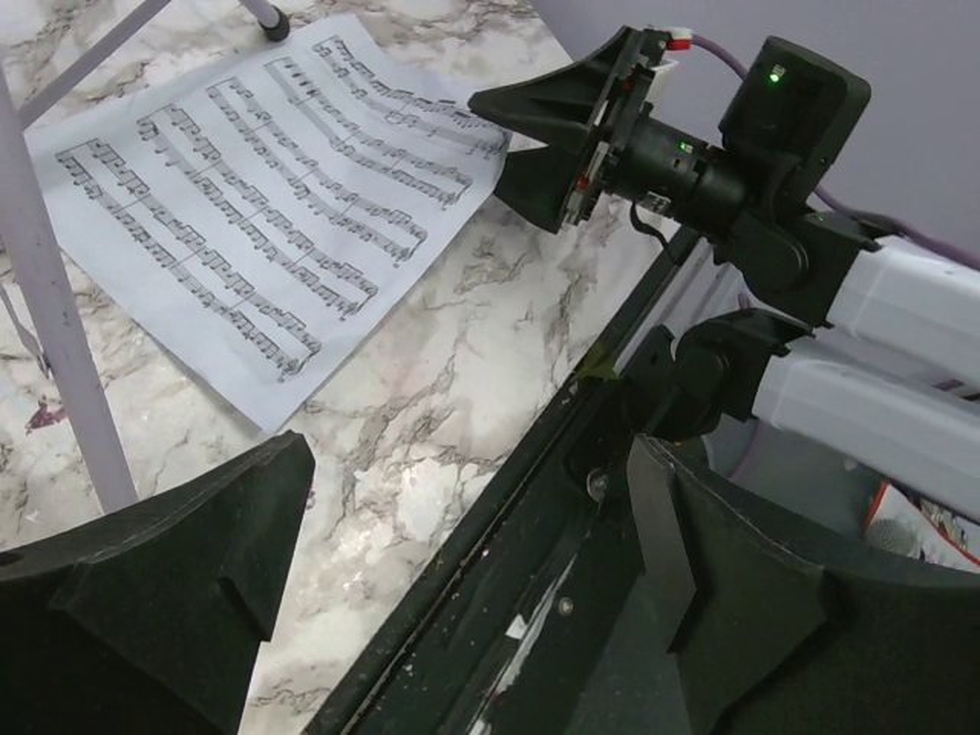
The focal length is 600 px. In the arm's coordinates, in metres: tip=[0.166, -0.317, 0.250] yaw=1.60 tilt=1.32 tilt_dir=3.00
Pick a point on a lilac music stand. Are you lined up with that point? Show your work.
Lilac music stand: pixel (28, 238)
Spot straight below the gripper: (247, 545)
Gap right in the image ≈ -0.110 m
Gap up in the image ≈ 0.067 m
Image right, in the arm's axes = (cos(yaw), sin(yaw)) = (cos(1.60), sin(1.60)) = (-0.029, 1.000)
Image up, in the arm's axes = (-sin(yaw), cos(yaw)) = (-1.000, -0.029)
Move = gap right × image right + gap up × image up = -0.110 × (-0.029, 1.000) + 0.067 × (-1.000, -0.029) = (-0.064, -0.112) m
Target = tip + move = (0.166, -0.317) + (-0.064, -0.112) = (0.102, -0.429) m
Distance to move = √((-0.064)² + (-0.112)²) = 0.129 m
Lined up (within 0.02 m)? 0.129 ≥ 0.02, so no
